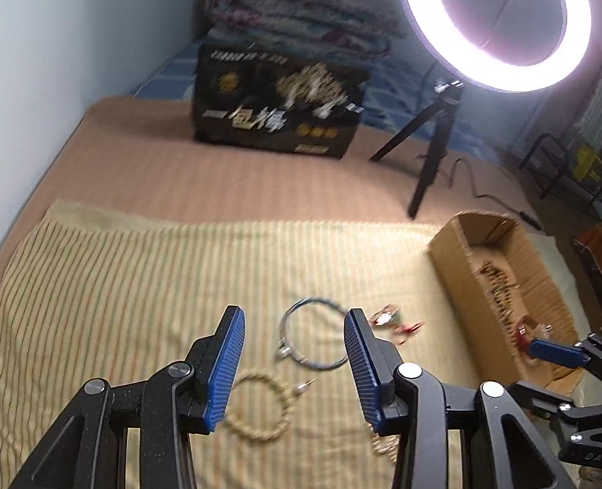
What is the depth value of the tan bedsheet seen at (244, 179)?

I'd estimate 35.9 cm.

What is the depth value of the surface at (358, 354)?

I'd estimate 9.1 cm.

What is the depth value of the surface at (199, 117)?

I'd estimate 35.2 cm.

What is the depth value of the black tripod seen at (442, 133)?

I'd estimate 33.8 cm.

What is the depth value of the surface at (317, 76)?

I'd estimate 33.5 cm.

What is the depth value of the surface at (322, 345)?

I'd estimate 24.6 cm.

